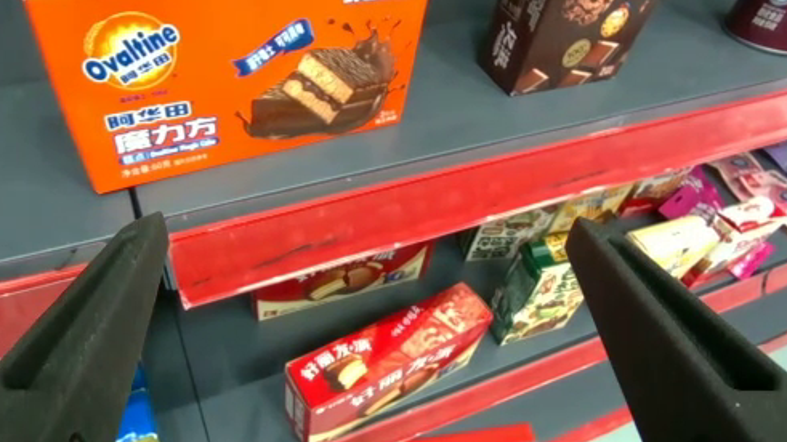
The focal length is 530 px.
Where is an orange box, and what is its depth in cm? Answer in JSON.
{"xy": [225, 64], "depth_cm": 23.2}
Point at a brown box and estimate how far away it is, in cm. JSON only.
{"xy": [577, 18], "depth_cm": 30.1}
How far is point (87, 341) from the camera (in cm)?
8.3
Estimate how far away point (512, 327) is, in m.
0.63
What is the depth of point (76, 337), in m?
0.08
